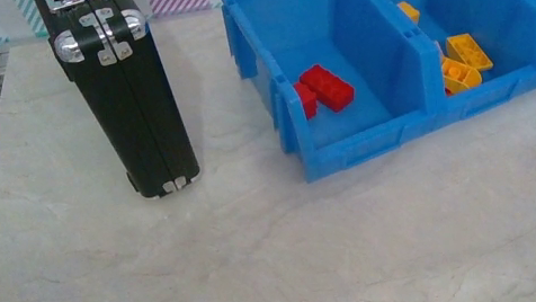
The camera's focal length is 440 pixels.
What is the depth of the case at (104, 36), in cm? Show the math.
True size ~ 6.6 cm
Edge pixels: (59, 63), (143, 14)
Size in pixels = sqrt((143 - 59)**2 + (63 - 14)**2) = 97 px
Distance = focal length * true size / size in pixels = 440 * 6.6 / 97 = 29.9 cm
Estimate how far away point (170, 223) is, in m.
0.457
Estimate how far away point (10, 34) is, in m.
0.641
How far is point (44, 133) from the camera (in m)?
0.527
